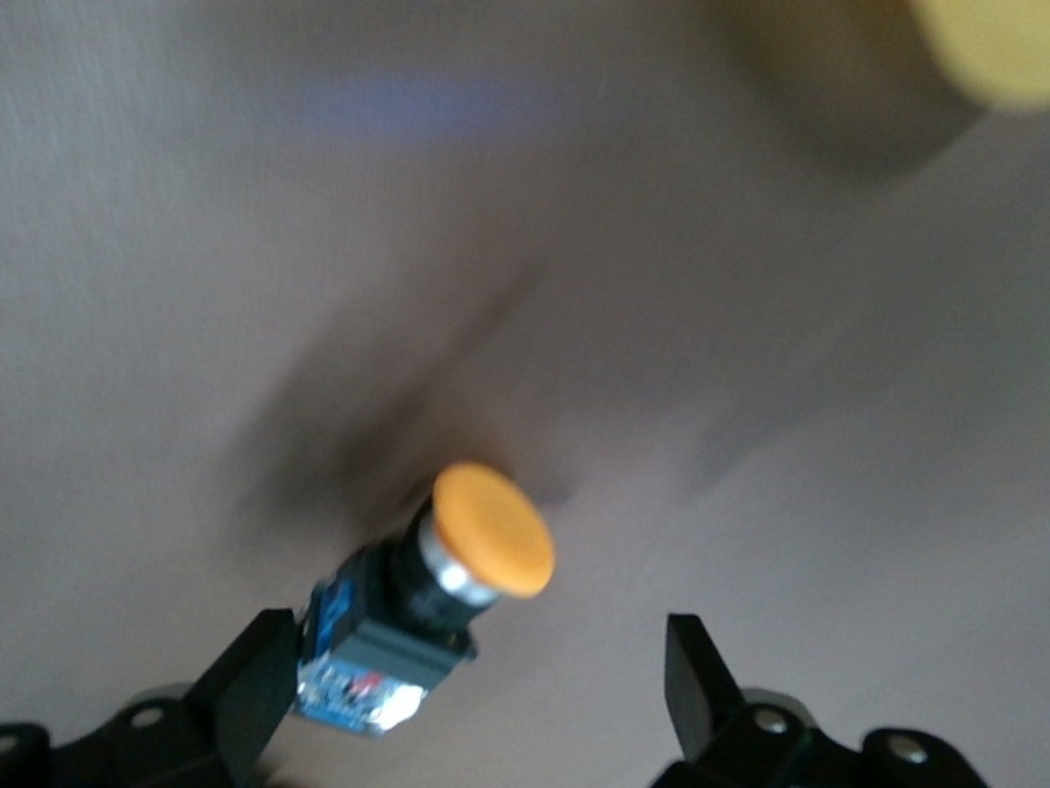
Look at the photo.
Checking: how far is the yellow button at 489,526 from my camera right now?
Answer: 0.155 metres
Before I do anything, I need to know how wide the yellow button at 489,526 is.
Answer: 0.038 metres
